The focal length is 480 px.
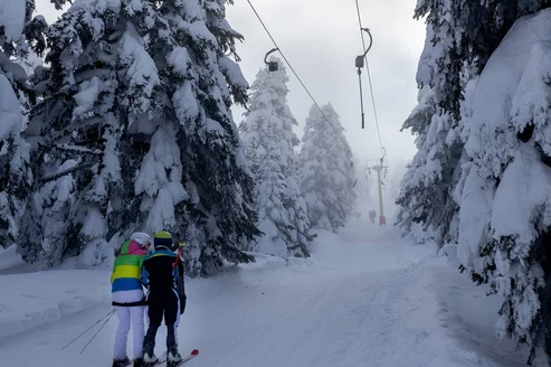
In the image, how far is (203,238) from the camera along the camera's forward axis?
1365cm

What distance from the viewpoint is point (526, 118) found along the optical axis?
18.3ft

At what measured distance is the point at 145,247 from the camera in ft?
23.7

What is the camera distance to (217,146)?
12.9 m

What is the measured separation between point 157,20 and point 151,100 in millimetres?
2660

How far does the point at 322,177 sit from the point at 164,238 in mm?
38633

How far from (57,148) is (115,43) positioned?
10.6ft

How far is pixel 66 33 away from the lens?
1170 centimetres

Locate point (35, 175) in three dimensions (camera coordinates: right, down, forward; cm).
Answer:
(-686, -24, 1369)

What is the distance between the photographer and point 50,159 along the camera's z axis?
1459cm

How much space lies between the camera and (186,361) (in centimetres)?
712

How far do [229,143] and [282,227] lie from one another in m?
17.0

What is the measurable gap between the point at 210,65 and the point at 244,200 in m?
4.31

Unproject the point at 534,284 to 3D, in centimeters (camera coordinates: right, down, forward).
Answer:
(309, 121, 582)

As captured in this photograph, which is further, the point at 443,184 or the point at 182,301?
the point at 443,184

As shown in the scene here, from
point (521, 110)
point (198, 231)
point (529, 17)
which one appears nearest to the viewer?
point (521, 110)

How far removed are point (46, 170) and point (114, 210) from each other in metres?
4.12

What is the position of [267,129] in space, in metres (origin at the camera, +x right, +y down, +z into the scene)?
(-0.56, -3.75, 33.69)

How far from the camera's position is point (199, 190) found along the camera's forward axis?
14.0 meters

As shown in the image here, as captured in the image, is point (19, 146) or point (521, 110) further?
point (19, 146)

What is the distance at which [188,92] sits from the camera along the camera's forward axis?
40.8 feet

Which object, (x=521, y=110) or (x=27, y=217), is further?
(x=27, y=217)

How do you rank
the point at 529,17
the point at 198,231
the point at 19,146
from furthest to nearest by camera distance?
the point at 198,231, the point at 19,146, the point at 529,17
